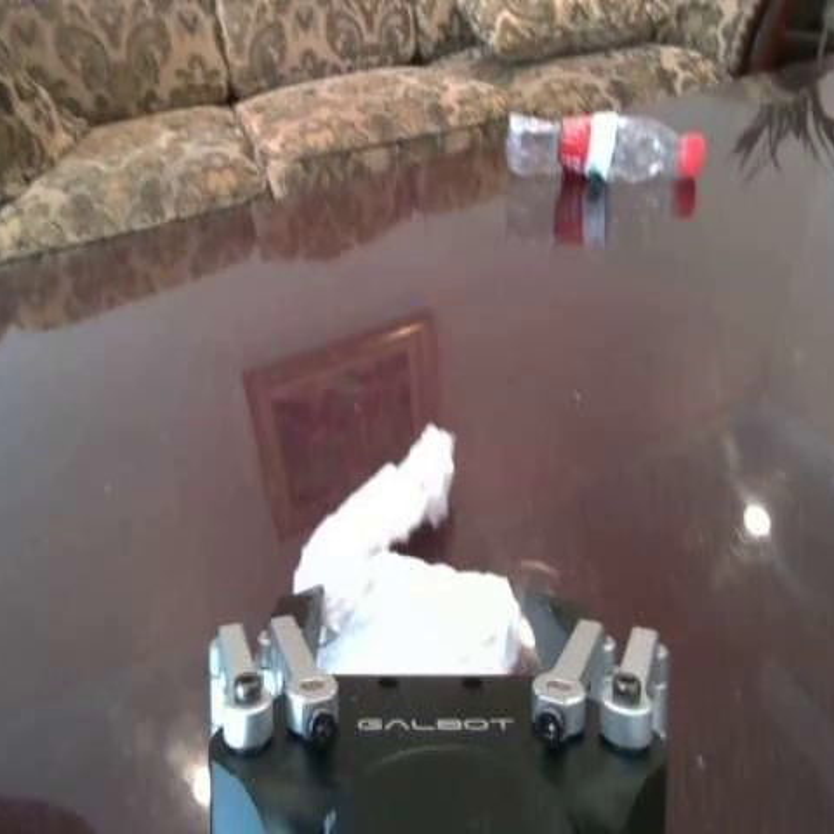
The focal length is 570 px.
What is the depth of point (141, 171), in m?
1.029
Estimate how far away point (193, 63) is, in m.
1.434
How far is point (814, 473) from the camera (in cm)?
30.6
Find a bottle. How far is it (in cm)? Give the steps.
Location: (608, 146)
Opposite edges: (507, 139), (703, 152)
Size in the image = √((703 - 507)² + (152 - 139)²) = 196 px
Real size ≈ 21.0 cm
Distance from the camera = focal length × real size / size in the image = 570 × 21.0 / 196 = 61.1 cm
